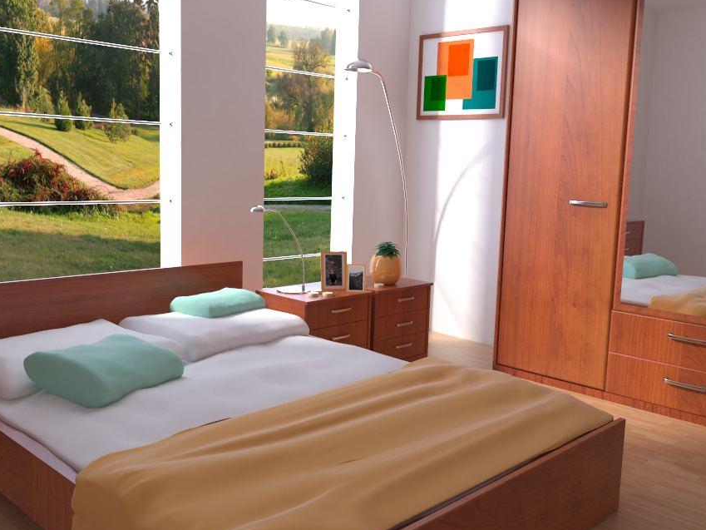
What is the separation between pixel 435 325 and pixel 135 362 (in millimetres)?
2604

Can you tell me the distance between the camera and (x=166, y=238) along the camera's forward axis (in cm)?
373

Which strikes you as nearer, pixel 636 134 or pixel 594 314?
pixel 636 134

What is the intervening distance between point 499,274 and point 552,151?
68 cm

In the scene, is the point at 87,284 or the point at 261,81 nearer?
the point at 87,284

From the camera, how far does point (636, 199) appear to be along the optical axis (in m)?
3.22

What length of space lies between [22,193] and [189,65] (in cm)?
221

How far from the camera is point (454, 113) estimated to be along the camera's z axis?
444cm

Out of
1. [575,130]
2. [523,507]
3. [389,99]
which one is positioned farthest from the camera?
[389,99]

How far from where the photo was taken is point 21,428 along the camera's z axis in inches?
82.5

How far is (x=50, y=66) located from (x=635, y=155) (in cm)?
395

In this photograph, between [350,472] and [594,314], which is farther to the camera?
[594,314]

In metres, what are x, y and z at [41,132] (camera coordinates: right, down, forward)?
(-2.16, -0.92, 5.15)

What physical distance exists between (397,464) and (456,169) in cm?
292

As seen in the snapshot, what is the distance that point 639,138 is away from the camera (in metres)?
3.19

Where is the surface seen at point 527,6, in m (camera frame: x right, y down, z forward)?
(0.84, -1.25, 3.53)

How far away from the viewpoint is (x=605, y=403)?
11.0 ft

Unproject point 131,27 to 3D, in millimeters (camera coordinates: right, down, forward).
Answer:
(-1623, -1740, 5440)

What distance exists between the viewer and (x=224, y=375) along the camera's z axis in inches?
99.3

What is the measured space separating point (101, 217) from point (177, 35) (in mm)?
2340

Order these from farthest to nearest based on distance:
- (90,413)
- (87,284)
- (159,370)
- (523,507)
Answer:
(87,284) > (159,370) > (90,413) > (523,507)

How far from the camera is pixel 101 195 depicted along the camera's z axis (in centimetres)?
547

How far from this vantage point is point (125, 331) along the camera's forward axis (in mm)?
2861
